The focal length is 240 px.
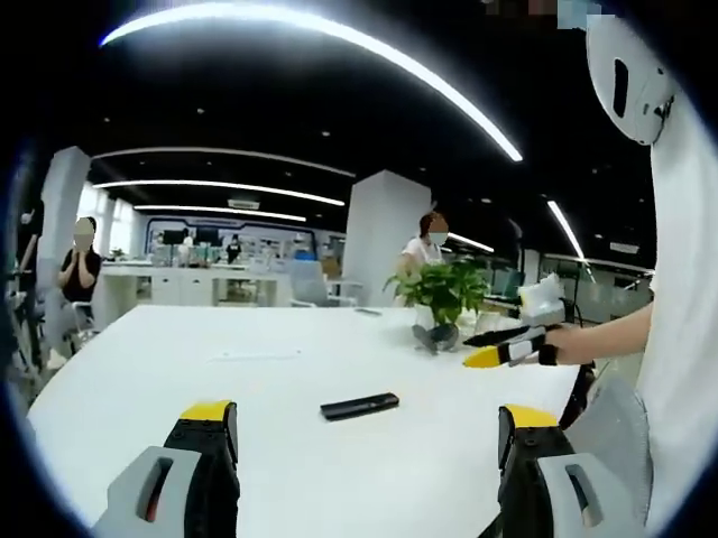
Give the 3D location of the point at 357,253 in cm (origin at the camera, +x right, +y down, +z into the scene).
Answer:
(-20.5, -50.7, 349.5)

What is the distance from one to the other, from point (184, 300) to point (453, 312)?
249.4 centimetres

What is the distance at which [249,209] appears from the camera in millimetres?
4666

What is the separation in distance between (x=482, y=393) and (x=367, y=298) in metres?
2.739

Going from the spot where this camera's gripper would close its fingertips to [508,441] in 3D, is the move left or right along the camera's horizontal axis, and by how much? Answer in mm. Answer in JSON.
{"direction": "right", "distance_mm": 61}

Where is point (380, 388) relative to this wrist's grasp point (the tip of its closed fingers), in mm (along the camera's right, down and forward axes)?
(24, 168, 361)

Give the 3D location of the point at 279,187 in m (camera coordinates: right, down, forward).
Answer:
(-1.795, -1.976, 4.131)

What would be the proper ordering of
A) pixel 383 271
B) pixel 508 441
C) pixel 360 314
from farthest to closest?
pixel 383 271, pixel 360 314, pixel 508 441

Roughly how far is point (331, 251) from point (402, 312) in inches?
157.69

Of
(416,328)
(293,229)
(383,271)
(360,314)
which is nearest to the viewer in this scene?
(416,328)

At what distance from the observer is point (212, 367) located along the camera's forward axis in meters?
0.436

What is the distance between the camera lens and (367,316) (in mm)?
1174

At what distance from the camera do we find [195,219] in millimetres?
4014

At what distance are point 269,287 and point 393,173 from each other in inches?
91.48

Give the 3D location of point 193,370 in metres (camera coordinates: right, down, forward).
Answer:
(-0.394, 0.183, 0.394)

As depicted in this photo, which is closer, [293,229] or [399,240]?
[399,240]

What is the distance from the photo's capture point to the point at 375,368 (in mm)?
587

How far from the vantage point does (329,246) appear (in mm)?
5152

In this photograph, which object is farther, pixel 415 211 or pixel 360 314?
pixel 415 211

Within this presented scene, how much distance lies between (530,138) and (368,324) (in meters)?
2.478

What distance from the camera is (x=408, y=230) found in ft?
10.847

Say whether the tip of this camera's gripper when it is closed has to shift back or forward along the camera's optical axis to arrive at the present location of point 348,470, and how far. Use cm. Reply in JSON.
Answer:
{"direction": "forward", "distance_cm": 11.8}

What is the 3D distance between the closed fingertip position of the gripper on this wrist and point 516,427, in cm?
8.2

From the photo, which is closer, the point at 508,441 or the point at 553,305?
the point at 508,441

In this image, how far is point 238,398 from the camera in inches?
13.85

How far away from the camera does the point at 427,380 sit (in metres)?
0.537

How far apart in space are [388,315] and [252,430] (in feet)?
3.323
